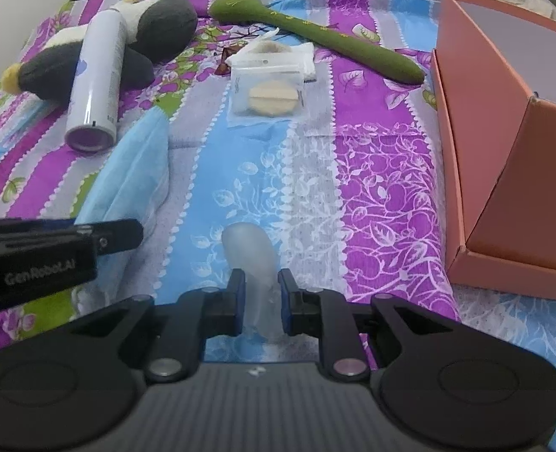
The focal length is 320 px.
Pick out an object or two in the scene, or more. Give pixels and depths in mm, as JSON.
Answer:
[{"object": "mask", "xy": [139, 168], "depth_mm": 204}]

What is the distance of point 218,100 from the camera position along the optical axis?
12.61 inches

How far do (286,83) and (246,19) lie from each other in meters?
0.274

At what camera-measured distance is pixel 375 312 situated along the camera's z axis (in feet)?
0.313

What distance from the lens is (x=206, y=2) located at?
20.87 inches

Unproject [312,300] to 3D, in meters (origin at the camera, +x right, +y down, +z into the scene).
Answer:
(0.013, 0.027, 0.113)

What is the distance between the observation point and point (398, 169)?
22.0 cm

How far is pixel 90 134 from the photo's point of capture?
0.896 ft

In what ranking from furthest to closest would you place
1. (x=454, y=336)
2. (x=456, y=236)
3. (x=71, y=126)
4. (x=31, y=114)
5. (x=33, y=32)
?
(x=33, y=32)
(x=31, y=114)
(x=71, y=126)
(x=456, y=236)
(x=454, y=336)

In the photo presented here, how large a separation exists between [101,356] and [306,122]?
25.7 centimetres

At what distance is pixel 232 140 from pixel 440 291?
8.02 inches

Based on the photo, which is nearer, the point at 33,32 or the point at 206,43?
the point at 206,43

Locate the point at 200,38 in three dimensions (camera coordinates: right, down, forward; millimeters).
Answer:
(-124, -306, 440)

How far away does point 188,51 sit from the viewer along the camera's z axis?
0.404 metres

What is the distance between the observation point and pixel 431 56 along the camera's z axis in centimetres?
32.9

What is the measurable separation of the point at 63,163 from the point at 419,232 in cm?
32.8

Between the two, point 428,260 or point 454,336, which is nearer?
point 454,336

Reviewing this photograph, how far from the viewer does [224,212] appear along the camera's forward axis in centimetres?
22.1
